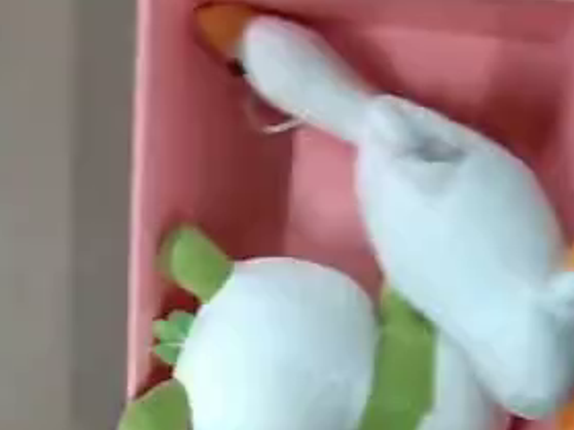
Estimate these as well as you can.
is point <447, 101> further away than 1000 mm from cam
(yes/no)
no

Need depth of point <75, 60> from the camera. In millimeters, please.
532 mm from the camera.

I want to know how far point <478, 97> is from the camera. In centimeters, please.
I'd estimate 50.3 cm.

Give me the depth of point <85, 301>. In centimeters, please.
Maybe 54.4 cm.

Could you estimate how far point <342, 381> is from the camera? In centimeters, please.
Approximately 42.9 cm.

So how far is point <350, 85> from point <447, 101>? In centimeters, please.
Close to 7.9 cm.

